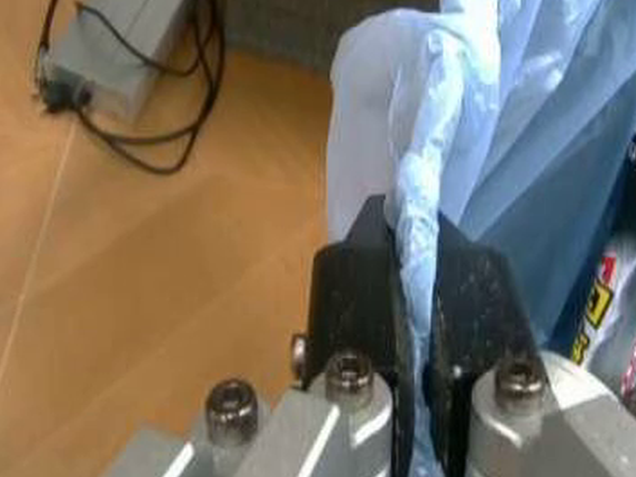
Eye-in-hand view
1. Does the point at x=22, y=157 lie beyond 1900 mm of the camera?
Nope.
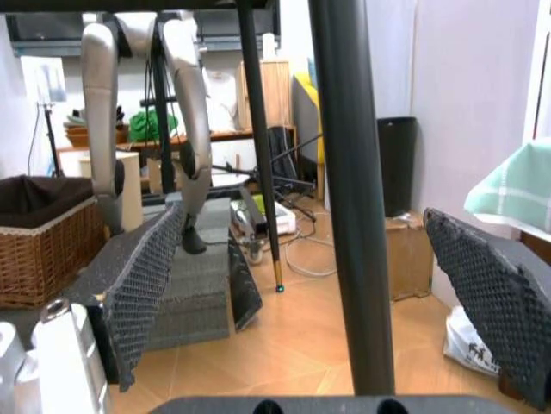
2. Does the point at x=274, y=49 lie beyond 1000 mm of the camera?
Yep.
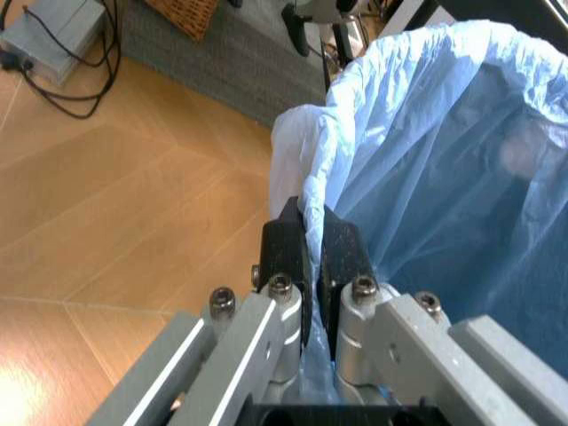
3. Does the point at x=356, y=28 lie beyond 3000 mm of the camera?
Nope.
